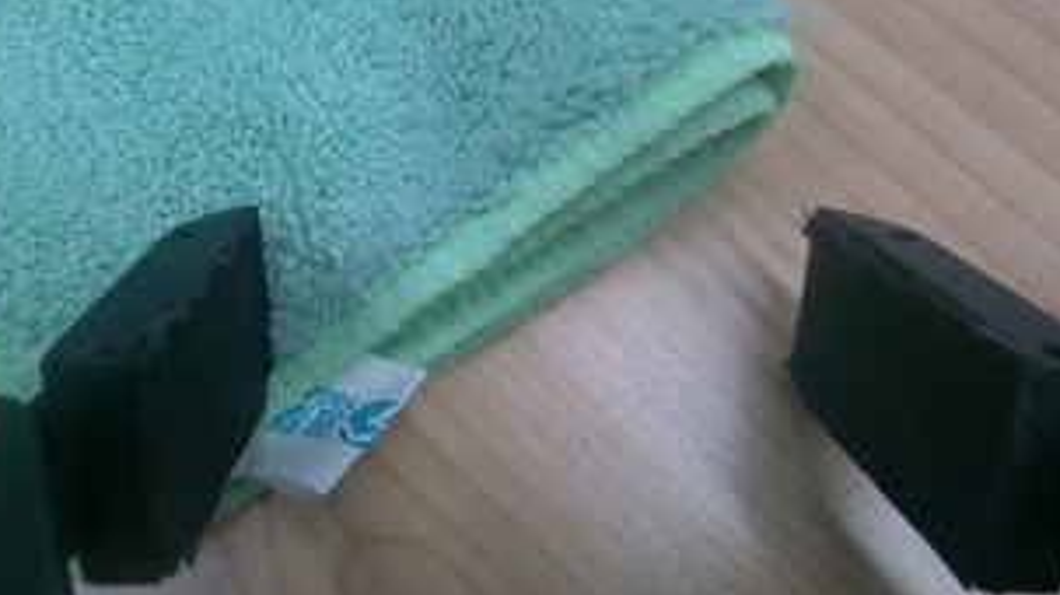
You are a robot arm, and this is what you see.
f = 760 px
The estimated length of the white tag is 2 centimeters.
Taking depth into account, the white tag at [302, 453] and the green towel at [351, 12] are 6 centimeters apart.
